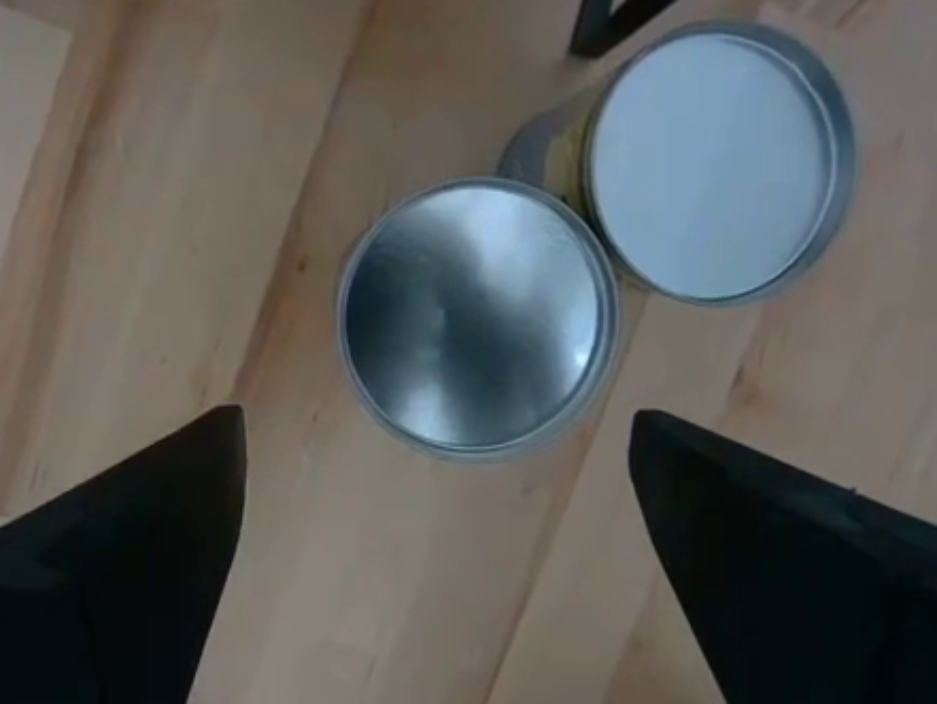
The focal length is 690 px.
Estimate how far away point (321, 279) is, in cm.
25.6
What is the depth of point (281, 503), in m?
0.261
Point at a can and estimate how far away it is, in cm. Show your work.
Location: (697, 152)
Edges: (614, 260), (796, 41)
Span in pixels = √((796 - 614)² + (260 - 41)²) = 285 px
Actual span ≈ 7.0 cm
Depth = focal length · actual span / span in pixels = 690 · 7.0 / 285 = 16.9 cm
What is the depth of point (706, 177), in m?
0.168
